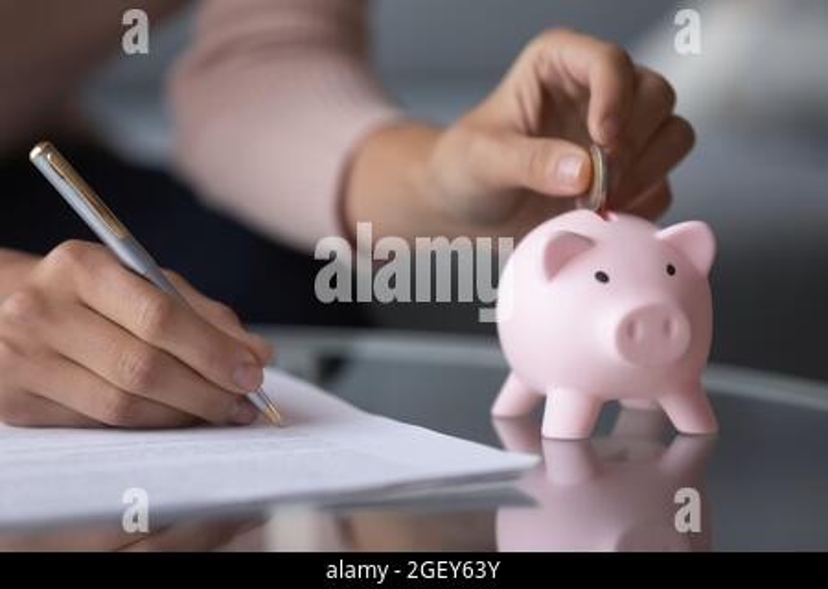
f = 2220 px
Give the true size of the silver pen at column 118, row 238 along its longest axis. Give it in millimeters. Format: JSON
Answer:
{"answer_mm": 136}
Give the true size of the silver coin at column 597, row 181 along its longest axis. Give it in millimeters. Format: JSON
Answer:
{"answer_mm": 24}
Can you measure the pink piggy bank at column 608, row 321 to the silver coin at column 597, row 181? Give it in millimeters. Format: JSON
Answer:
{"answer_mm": 72}
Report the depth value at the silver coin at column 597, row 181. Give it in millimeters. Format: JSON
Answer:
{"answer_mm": 849}
